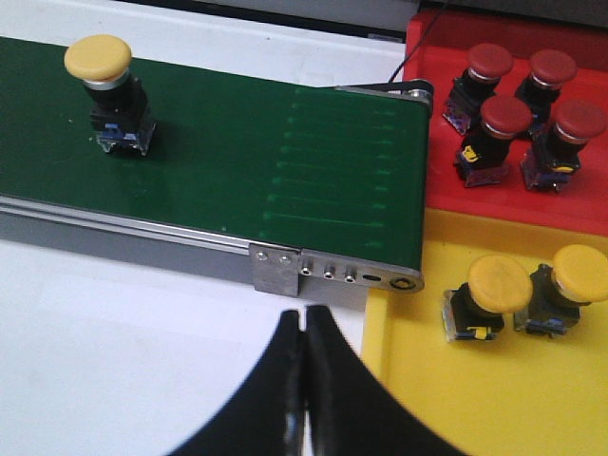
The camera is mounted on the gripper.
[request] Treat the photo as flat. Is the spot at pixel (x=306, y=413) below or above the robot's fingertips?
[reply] Below
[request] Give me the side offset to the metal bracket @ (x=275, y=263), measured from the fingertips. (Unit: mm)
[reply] Left: 21 mm
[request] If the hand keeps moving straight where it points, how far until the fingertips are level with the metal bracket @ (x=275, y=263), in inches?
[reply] 7.3 in
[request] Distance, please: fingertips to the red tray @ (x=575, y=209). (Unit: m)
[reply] 0.369 m
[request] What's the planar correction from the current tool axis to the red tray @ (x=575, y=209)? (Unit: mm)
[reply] Right: 228 mm / down: 64 mm
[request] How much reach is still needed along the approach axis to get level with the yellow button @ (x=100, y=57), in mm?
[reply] 196 mm
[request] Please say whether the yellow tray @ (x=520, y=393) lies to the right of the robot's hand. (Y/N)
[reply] Y
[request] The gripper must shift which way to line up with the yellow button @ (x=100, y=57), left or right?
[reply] Left
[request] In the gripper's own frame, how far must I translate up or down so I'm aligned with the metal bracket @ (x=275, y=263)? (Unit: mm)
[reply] Down: 68 mm
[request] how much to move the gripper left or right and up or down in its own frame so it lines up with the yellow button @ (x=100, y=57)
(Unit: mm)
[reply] Left: 124 mm / up: 61 mm
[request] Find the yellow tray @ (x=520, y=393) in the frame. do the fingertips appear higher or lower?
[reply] Higher
